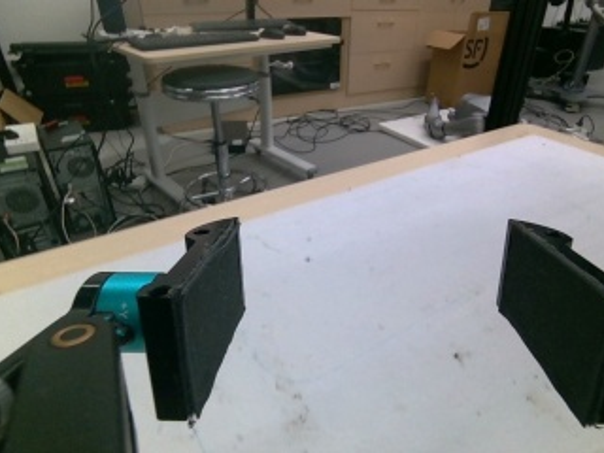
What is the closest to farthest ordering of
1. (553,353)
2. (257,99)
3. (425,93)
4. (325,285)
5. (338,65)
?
(553,353)
(325,285)
(257,99)
(338,65)
(425,93)

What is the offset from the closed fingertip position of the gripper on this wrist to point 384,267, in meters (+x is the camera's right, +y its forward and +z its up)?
(0.057, 0.256, -0.029)

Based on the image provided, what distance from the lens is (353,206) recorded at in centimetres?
46.3

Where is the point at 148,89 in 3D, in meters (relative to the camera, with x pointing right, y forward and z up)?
(-0.594, 1.635, 0.532)

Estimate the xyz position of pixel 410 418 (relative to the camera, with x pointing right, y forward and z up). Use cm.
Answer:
(6.6, 24.3, -11.6)

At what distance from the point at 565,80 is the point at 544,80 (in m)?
0.168

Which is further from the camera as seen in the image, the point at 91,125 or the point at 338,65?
the point at 338,65

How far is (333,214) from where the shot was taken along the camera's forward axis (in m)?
0.450

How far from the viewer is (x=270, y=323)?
313mm

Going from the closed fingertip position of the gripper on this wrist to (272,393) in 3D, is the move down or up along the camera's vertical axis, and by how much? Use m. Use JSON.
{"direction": "down", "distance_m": 0.098}

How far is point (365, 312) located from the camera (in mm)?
320

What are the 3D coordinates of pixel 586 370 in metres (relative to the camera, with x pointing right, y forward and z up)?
(0.052, 0.071, -0.027)

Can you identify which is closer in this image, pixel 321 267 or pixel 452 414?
pixel 452 414

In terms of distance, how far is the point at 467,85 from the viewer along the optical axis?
2.872 meters

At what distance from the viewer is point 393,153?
7.378ft

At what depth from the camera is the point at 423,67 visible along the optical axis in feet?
10.311

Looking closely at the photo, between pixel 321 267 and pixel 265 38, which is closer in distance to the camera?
pixel 321 267

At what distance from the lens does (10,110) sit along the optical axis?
2106 millimetres

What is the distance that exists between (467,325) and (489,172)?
0.307m

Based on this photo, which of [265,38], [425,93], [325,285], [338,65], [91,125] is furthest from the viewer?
[425,93]

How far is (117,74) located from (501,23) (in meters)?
2.537

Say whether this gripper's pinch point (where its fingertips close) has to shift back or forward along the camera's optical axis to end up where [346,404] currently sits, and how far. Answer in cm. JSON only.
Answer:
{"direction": "forward", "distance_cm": 13.9}

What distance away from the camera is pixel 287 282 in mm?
354

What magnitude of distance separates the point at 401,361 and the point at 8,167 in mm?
1366

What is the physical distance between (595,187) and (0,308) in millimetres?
645

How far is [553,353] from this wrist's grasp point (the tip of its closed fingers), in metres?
0.050

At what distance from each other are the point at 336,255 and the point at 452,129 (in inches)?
83.88
